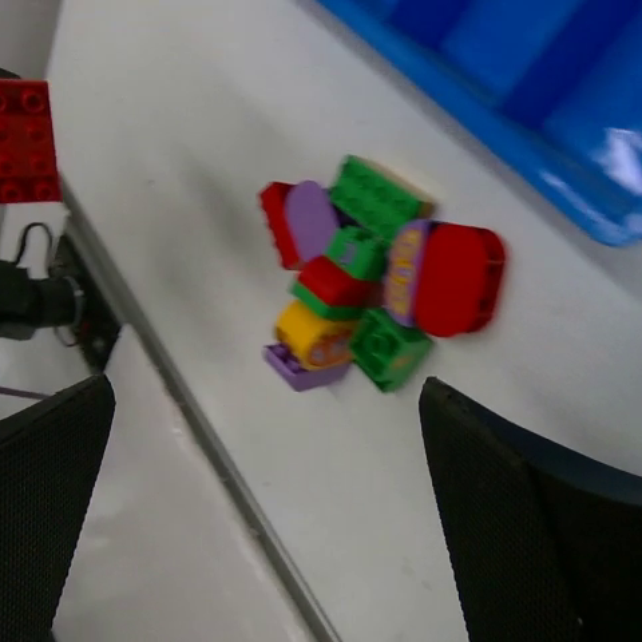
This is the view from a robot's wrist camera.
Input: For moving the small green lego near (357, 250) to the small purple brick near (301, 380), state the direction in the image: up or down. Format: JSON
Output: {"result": "down"}
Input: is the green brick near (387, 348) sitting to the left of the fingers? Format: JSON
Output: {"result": false}
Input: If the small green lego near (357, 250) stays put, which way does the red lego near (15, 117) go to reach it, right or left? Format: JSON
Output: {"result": "right"}
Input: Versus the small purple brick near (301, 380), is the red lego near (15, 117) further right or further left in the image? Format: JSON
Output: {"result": "left"}
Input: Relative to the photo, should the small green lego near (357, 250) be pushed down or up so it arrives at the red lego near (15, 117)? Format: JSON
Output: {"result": "up"}
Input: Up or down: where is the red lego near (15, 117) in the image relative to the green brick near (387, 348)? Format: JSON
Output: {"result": "up"}
